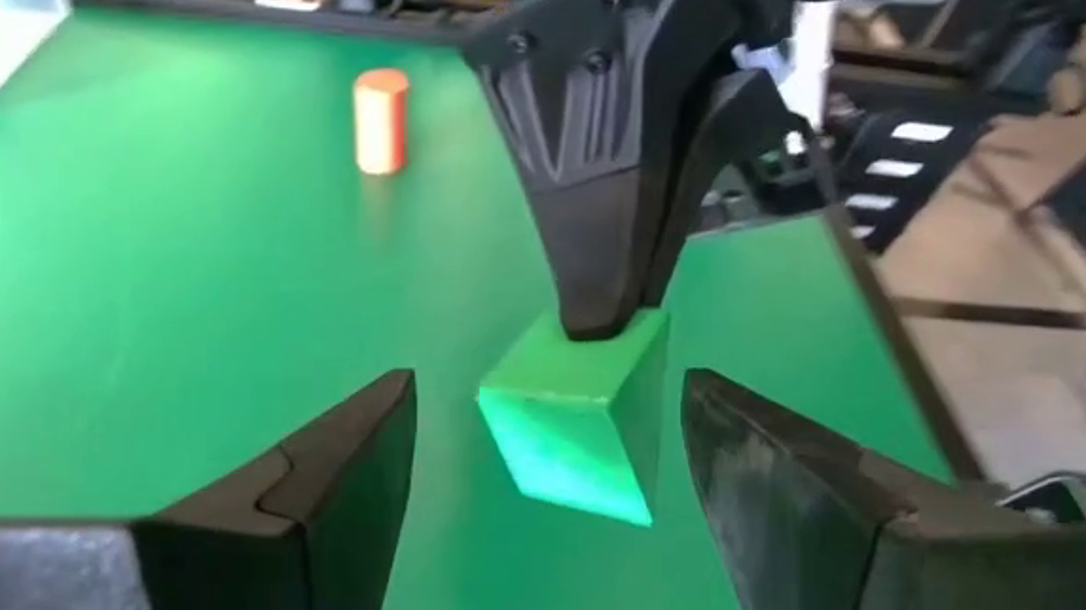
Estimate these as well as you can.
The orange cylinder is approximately 32 millimeters in width.
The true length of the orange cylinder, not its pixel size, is 67 millimeters.
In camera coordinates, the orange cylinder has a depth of 384 millimeters.
